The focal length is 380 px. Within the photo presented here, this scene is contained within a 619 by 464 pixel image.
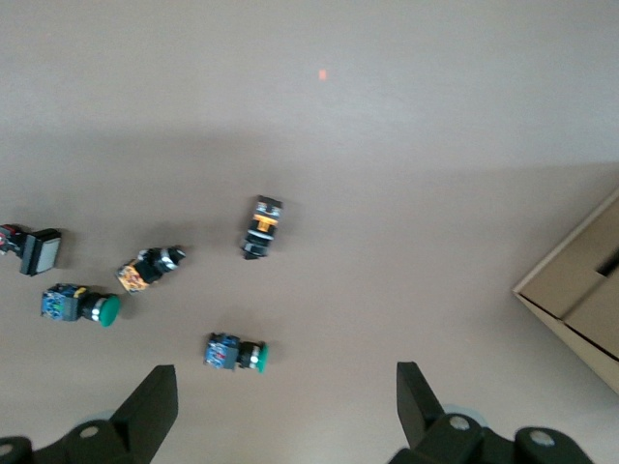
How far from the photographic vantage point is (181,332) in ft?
1.626

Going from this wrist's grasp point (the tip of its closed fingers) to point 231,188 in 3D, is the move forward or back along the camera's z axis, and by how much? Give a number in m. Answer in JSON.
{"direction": "forward", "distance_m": 0.285}

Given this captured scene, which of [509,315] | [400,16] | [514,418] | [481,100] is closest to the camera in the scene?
[400,16]

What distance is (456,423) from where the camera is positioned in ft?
0.337

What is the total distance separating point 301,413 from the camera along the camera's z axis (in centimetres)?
55.0

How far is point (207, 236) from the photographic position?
46.2 centimetres

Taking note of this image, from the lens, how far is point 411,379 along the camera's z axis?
0.429 ft

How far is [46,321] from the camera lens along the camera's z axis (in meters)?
0.475

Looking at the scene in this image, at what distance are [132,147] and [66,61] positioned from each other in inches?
4.20

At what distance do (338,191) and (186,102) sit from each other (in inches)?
8.01

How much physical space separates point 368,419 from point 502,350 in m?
0.226

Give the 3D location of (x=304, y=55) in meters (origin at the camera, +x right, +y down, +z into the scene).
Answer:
(-0.008, -0.199, 0.415)

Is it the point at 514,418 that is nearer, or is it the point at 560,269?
the point at 560,269

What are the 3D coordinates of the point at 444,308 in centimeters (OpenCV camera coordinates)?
(18.6, 10.5, 52.3)

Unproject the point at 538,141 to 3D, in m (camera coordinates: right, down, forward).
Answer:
(0.285, -0.116, 0.467)

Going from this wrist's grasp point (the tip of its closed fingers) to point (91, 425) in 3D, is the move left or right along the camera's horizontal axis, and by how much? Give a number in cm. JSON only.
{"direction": "left", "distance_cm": 5.2}

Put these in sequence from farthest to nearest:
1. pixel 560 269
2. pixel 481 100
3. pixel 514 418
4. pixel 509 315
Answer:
pixel 514 418 → pixel 509 315 → pixel 560 269 → pixel 481 100

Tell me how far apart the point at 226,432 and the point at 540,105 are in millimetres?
613

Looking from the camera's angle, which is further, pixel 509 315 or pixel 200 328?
pixel 509 315

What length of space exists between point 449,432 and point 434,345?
47.3cm

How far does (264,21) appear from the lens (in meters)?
0.402

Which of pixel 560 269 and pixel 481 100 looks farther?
pixel 560 269

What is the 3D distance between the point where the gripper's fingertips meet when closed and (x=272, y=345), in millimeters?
365

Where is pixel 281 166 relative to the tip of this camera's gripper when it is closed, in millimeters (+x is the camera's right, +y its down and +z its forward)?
(-25, -140, 283)

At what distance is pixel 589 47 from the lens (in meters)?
0.441

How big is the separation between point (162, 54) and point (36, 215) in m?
0.239

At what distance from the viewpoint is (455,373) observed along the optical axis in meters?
0.556
